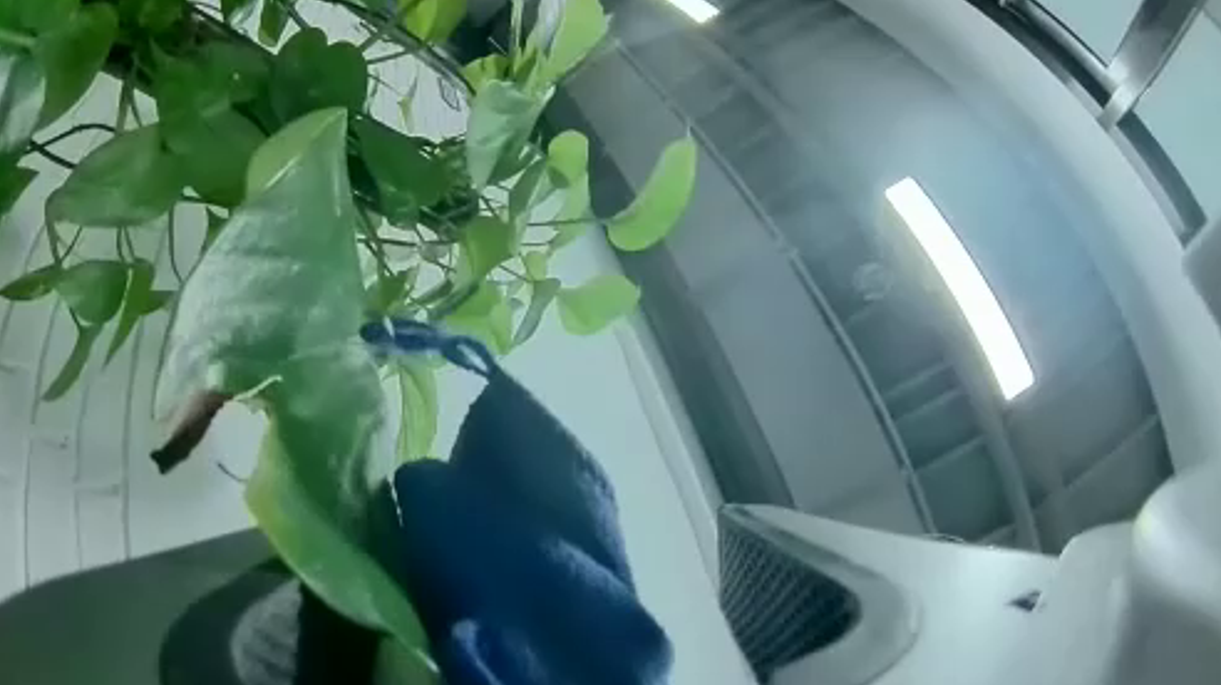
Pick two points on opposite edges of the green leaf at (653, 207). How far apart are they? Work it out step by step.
Actual span ≈ 14.9 cm
Opposite edges: (623, 248), (696, 151)
Span in pixels = sqrt((696 - 623)^2 + (248 - 151)^2) = 121 px
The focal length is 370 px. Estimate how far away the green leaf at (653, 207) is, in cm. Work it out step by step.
Depth = focal length * actual span / span in pixels = 370 * 14.9 / 121 = 45.6 cm
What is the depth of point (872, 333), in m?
1.78
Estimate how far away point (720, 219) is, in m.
2.13
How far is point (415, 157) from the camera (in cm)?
33.5
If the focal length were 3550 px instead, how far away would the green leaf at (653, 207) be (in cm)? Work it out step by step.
Depth = focal length * actual span / span in pixels = 3550 * 14.9 / 121 = 437.1 cm
